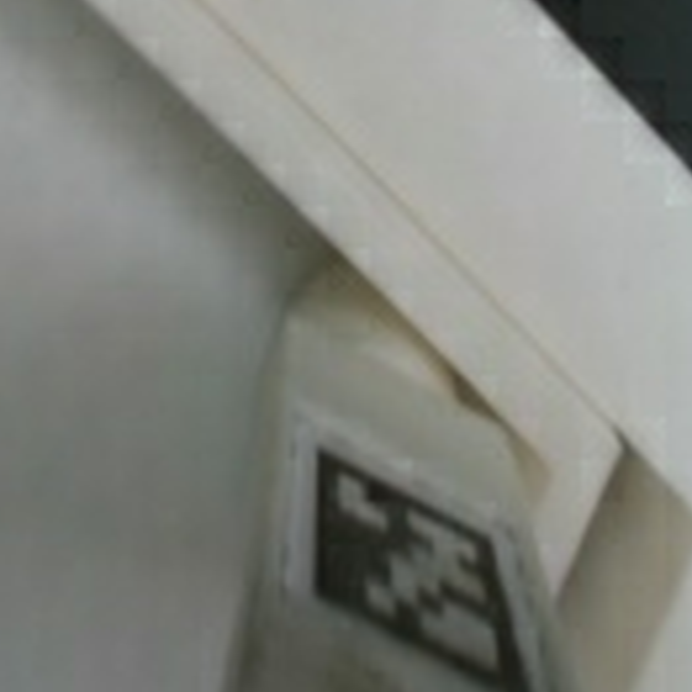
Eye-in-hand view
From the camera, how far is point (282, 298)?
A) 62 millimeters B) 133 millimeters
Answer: B) 133 millimeters
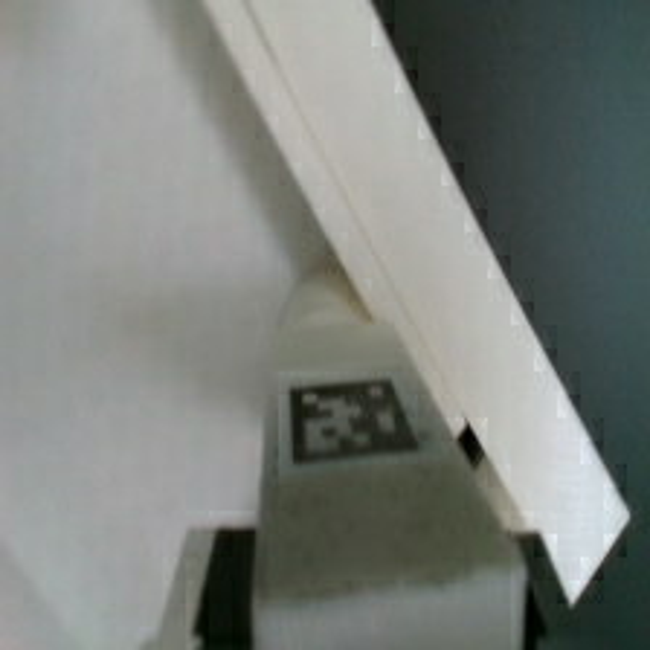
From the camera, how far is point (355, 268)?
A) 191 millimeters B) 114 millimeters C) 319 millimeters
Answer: B) 114 millimeters
